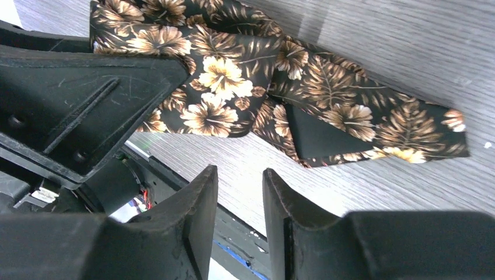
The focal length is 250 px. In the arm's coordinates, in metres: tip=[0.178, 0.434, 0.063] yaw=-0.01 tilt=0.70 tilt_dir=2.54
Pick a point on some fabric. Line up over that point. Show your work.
Fabric: pixel (325, 108)
Spot straight below the gripper: (274, 145)
Error right in the picture ≈ 0.033 m
Error up in the picture ≈ 0.035 m
Picture right, in the arm's axes = (cos(yaw), sin(yaw)) = (cos(-0.01), sin(-0.01)) = (1.000, -0.010)
Picture up, in the arm's axes = (-sin(yaw), cos(yaw)) = (0.010, 1.000)
Move = error right * picture right + error up * picture up = 0.033 * (1.000, -0.010) + 0.035 * (0.010, 1.000) = (0.033, 0.035) m
Goal = tip + move = (0.178, 0.434) + (0.033, 0.035) = (0.211, 0.469) m
Distance to move = sqrt(0.033^2 + 0.035^2) = 0.048 m
Lined up before the move (within 0.02 m)? 0.048 >= 0.02, so no
